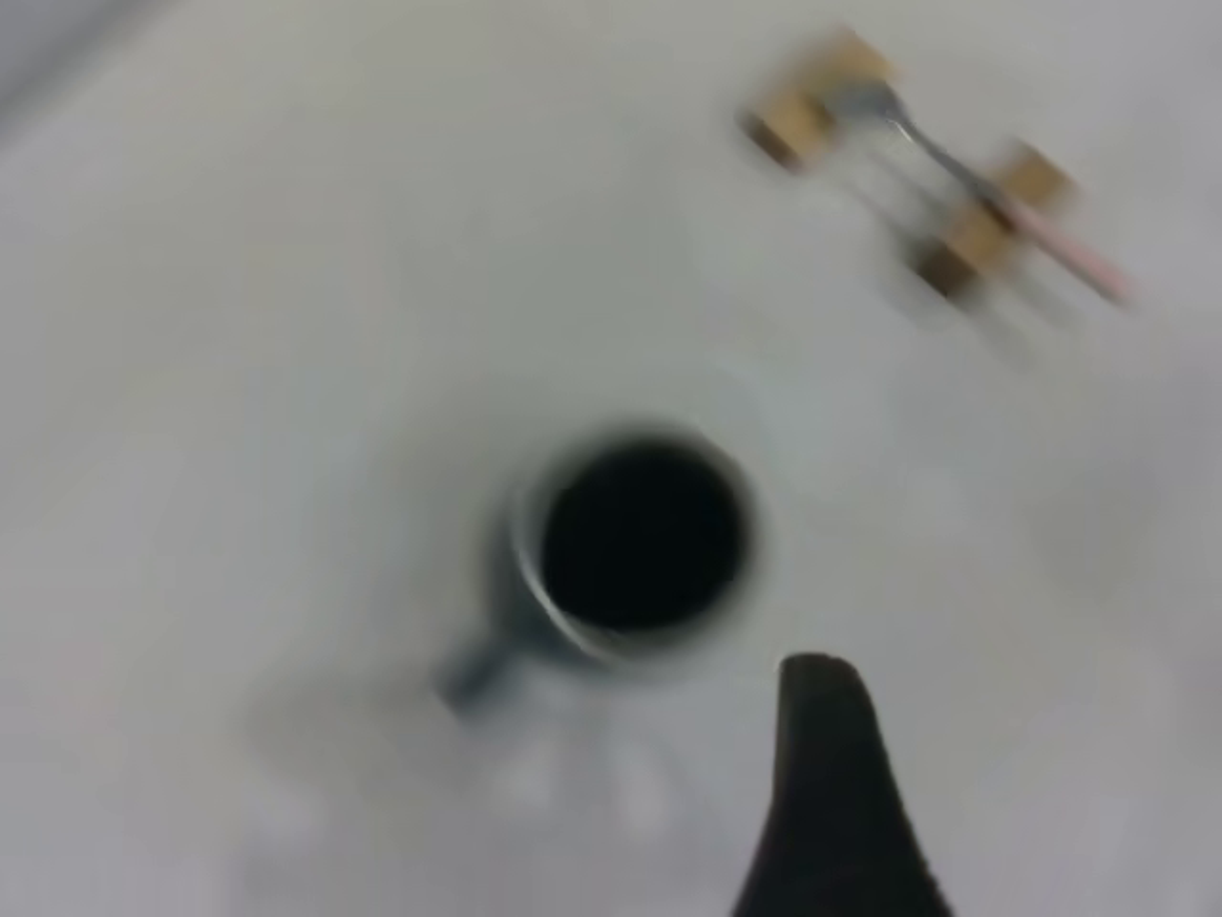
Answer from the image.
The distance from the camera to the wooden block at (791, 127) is 19.5 inches.
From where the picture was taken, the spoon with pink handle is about 19.9 inches away.
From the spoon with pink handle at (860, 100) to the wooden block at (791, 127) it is 1.4 inches.
